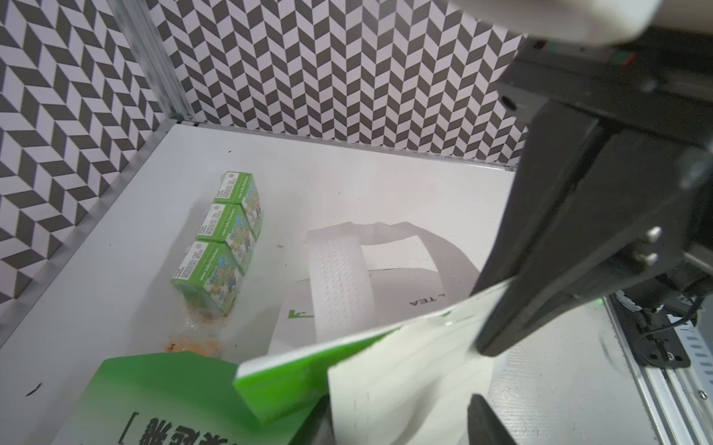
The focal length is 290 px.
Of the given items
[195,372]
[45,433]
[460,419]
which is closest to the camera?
[460,419]

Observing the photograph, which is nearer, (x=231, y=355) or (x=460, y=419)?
(x=460, y=419)

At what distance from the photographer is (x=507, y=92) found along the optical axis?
0.368 ft

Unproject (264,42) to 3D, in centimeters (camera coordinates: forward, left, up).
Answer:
(49.3, 13.9, 26.3)

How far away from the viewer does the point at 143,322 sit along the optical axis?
34.7cm

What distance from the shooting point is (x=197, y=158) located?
0.51 meters

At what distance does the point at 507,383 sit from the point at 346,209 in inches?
11.77

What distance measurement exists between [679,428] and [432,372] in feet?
1.40

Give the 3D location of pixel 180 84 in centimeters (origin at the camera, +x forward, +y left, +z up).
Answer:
(55.0, 29.3, 21.8)

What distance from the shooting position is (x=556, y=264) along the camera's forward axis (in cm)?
8.3

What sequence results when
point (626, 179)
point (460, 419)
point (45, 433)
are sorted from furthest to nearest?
point (45, 433) → point (460, 419) → point (626, 179)

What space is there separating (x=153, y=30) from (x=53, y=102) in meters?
0.17

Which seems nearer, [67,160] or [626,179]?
[626,179]

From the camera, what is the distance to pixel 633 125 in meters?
0.07

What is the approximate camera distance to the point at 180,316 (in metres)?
0.35

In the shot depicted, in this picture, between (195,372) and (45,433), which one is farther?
(45,433)

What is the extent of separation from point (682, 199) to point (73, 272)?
52.7 centimetres

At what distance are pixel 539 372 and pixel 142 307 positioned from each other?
46.3 cm

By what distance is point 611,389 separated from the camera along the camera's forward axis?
0.30 meters

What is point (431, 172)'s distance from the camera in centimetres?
50.2

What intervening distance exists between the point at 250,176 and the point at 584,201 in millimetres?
362

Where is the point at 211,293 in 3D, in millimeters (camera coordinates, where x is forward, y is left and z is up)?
(307, 141, -68)

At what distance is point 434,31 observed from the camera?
446 mm
